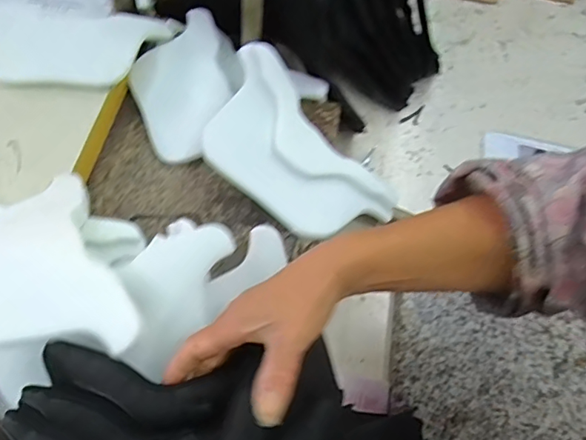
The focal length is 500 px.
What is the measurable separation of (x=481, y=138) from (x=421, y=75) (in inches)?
4.72

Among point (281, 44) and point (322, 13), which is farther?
point (281, 44)

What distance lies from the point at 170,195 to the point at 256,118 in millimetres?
130

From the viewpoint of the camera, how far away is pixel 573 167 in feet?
1.084

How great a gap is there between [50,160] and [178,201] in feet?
0.482

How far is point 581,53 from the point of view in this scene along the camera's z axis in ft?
2.699

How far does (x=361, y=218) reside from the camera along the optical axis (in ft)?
1.860

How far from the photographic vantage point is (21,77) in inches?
22.67

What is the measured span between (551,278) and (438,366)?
0.217 meters

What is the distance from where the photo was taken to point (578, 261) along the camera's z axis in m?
0.320

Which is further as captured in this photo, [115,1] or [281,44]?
[281,44]

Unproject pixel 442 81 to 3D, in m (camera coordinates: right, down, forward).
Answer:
(0.212, -0.198, 0.739)

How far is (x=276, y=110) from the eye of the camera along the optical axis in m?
0.546

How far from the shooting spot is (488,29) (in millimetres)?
816

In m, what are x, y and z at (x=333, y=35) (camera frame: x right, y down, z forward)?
(0.045, -0.215, 0.594)

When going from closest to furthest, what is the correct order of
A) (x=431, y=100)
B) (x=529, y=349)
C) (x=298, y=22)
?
(x=529, y=349)
(x=298, y=22)
(x=431, y=100)

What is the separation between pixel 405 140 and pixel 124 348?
0.483 metres

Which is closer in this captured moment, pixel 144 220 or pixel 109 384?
pixel 109 384

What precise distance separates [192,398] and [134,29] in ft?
1.591

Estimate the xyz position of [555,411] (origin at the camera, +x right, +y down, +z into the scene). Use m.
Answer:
(0.255, 0.187, 0.499)

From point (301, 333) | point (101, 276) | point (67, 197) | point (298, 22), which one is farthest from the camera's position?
point (298, 22)

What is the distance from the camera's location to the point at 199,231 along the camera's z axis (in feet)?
1.353

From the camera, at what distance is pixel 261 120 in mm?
539
